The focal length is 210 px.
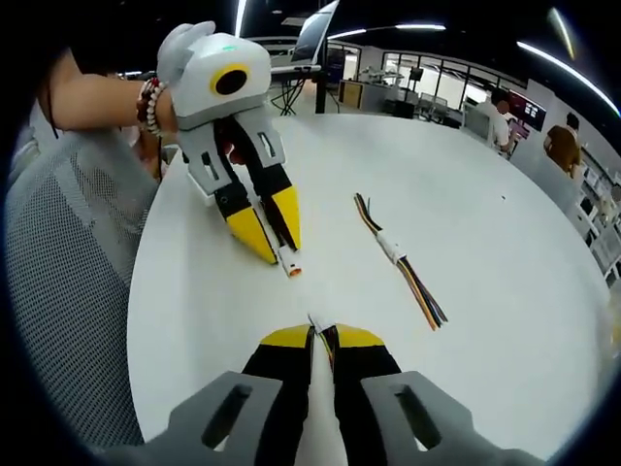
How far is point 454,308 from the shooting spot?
0.445 feet

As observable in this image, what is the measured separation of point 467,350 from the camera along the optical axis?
108 millimetres

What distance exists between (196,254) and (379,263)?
16.1 cm

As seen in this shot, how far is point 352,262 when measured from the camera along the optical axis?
166 mm

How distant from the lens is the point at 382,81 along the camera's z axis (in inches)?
151.78

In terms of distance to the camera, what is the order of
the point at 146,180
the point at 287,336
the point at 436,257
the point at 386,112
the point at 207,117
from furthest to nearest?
the point at 386,112, the point at 146,180, the point at 436,257, the point at 207,117, the point at 287,336

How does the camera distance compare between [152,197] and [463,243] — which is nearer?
[463,243]

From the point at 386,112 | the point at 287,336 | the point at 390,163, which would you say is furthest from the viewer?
the point at 386,112

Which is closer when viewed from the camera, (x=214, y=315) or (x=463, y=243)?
(x=214, y=315)

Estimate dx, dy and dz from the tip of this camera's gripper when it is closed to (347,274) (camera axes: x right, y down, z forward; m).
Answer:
(0.012, -0.026, 0.030)

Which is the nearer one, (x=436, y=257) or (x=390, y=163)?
(x=436, y=257)

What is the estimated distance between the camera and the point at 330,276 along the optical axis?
156mm

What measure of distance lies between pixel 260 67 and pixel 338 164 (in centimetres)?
20.1

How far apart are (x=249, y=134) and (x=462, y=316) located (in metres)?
0.232

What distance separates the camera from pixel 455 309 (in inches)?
5.31

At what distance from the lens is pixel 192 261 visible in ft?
0.511

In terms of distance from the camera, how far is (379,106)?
4.050 meters

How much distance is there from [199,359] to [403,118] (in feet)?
2.838

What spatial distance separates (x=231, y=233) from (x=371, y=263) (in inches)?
5.09

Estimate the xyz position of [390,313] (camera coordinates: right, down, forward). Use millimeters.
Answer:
(52, 56, 135)

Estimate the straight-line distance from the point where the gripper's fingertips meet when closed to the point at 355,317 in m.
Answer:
0.015

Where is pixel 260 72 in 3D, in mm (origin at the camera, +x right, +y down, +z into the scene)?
(-41, -117, 108)

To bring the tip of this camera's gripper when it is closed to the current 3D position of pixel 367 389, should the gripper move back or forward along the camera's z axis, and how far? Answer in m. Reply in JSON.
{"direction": "back", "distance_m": 0.076}

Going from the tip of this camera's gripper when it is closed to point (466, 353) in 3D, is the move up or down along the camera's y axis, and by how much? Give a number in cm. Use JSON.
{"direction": "down", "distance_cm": 3.4}

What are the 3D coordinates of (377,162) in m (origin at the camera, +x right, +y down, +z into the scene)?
(0.096, -0.120, 0.309)

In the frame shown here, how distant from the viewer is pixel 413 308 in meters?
0.137

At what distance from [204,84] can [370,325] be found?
19.7cm
